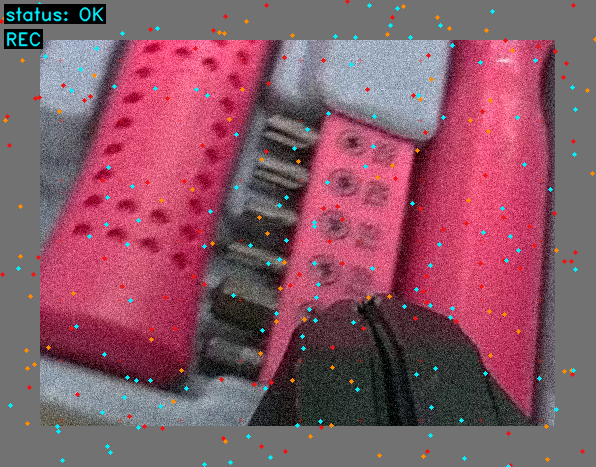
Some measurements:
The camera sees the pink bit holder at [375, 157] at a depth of 13cm.
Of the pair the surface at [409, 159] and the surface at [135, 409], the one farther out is the surface at [409, 159].
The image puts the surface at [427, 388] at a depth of 7cm.
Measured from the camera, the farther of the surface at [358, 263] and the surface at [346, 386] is the surface at [358, 263].
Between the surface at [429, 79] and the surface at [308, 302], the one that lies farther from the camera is the surface at [429, 79].
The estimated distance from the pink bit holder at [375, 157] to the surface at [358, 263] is 2cm.
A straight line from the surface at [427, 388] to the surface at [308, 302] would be 5cm long.
